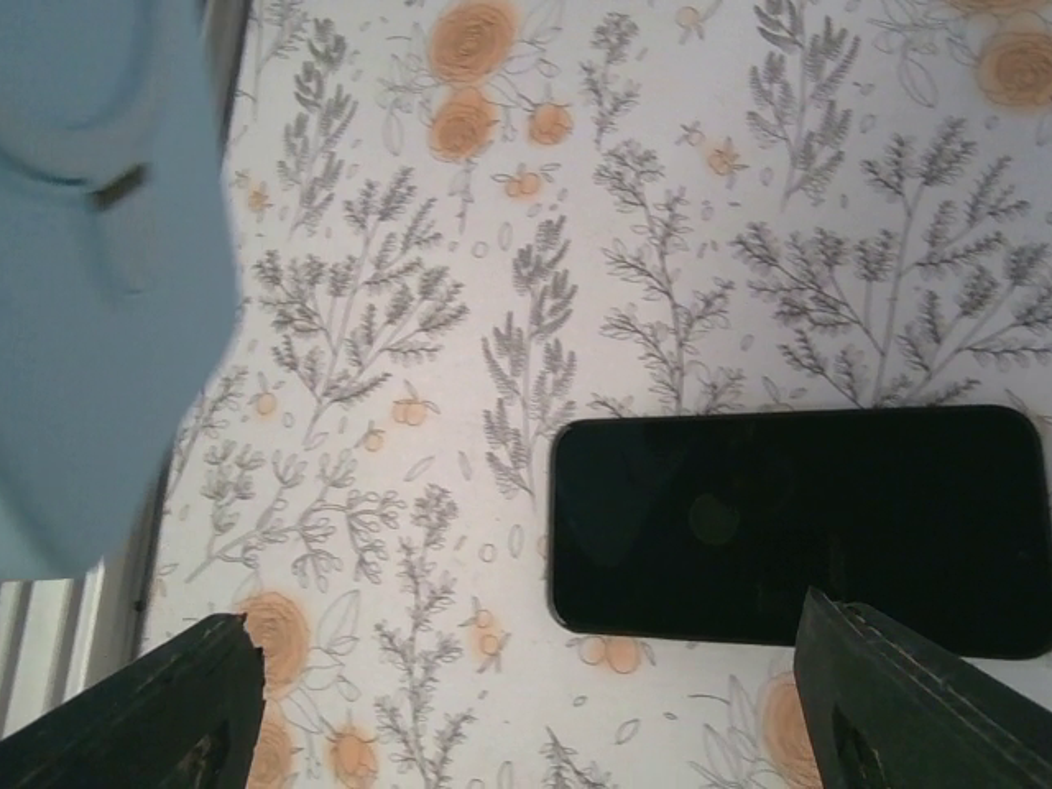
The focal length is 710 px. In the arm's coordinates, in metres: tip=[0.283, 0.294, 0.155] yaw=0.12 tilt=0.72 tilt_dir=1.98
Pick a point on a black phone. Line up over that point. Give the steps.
Black phone: at (720, 513)
Where the gripper would land: (653, 605)
Offset right in the picture ~ 0.023 m
Offset up in the picture ~ 0.029 m
Picture right, in the arm's axes = (cos(yaw), sin(yaw)) = (cos(0.12), sin(0.12)) = (0.993, 0.120)
Picture up, in the arm's axes = (-sin(yaw), cos(yaw)) = (-0.120, 0.993)
Move = offset right * picture right + offset up * picture up = 0.023 * (0.993, 0.120) + 0.029 * (-0.120, 0.993) = (0.019, 0.032) m
Target = tip + move = (0.283, 0.294) + (0.019, 0.032) = (0.302, 0.326) m
Distance to move = sqrt(0.019**2 + 0.032**2) = 0.037 m
Lined up already (within 0.02 m)? 0.037 >= 0.02, so no
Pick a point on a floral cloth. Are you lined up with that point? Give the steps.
Floral cloth: at (599, 209)
Where the gripper would land: (653, 605)
Offset right in the picture ~ -0.014 m
Offset up in the picture ~ 0.144 m
Picture right, in the arm's axes = (cos(yaw), sin(yaw)) = (cos(0.12), sin(0.12)) = (0.993, 0.120)
Picture up, in the arm's axes = (-sin(yaw), cos(yaw)) = (-0.120, 0.993)
Move = offset right * picture right + offset up * picture up = -0.014 * (0.993, 0.120) + 0.144 * (-0.120, 0.993) = (-0.031, 0.141) m
Target = tip + move = (0.283, 0.294) + (-0.031, 0.141) = (0.252, 0.435) m
Distance to move = sqrt((-0.031)**2 + 0.141**2) = 0.144 m
Lined up (within 0.02 m)? 0.144 >= 0.02, so no
